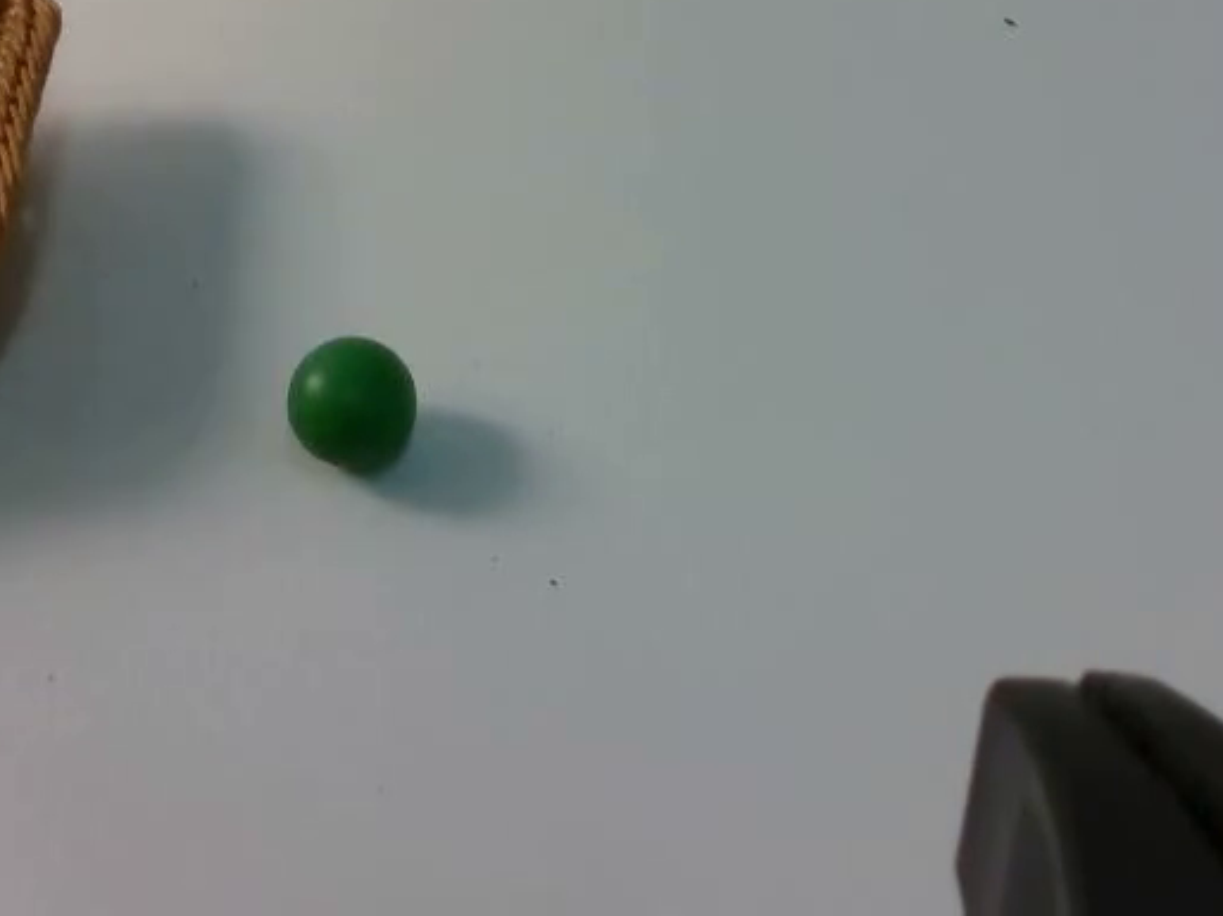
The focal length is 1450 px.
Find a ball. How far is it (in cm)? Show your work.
Location: (350, 403)
Opposite edges: (293, 372), (412, 432)
Size in pixels = sqrt((412 - 293)**2 + (432 - 372)**2) = 133 px
Physical size ~ 4.4 cm
Depth = focal length * physical size / size in pixels = 1450 * 4.4 / 133 = 48.0 cm
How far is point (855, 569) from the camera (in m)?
0.468
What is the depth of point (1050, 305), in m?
0.547
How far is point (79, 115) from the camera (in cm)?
63.2
